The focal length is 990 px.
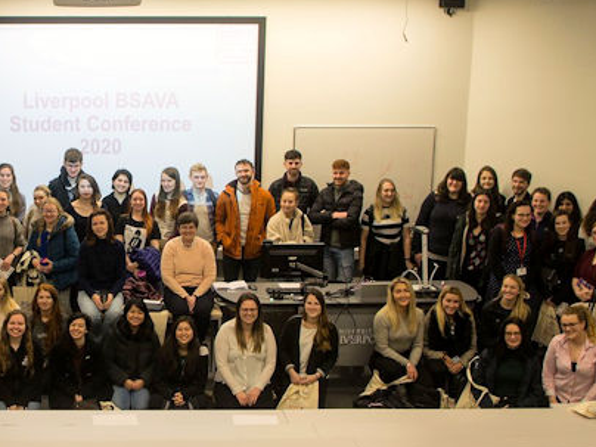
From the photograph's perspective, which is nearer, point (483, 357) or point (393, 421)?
point (393, 421)

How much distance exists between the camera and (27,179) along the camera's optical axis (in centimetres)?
926

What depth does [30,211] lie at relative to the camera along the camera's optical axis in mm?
7852

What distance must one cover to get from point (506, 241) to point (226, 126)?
9.91 feet

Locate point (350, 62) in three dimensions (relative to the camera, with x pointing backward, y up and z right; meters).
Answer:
(-9.56, 1.54, 0.50)

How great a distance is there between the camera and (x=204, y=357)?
6515mm

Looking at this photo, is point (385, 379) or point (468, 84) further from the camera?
point (468, 84)

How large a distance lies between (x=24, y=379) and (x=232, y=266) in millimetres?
2682

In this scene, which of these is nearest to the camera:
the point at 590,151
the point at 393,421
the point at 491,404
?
the point at 393,421

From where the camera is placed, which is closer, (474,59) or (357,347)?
(357,347)

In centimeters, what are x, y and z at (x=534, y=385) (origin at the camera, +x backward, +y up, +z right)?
(-653, -106, 154)

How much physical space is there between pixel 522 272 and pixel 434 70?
107 inches

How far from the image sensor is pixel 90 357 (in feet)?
20.8

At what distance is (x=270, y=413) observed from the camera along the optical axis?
13.4 ft

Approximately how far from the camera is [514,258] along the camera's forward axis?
7.84 m

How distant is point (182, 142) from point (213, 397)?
11.5 feet

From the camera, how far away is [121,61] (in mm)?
9297

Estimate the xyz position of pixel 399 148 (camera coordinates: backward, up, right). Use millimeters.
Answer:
(-9680, 729, 977)

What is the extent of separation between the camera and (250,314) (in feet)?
20.6

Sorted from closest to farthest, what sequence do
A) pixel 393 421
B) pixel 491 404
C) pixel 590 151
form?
pixel 393 421 → pixel 491 404 → pixel 590 151

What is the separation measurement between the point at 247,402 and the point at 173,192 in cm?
266

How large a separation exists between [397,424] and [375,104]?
6222mm

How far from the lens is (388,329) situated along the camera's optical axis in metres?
6.75
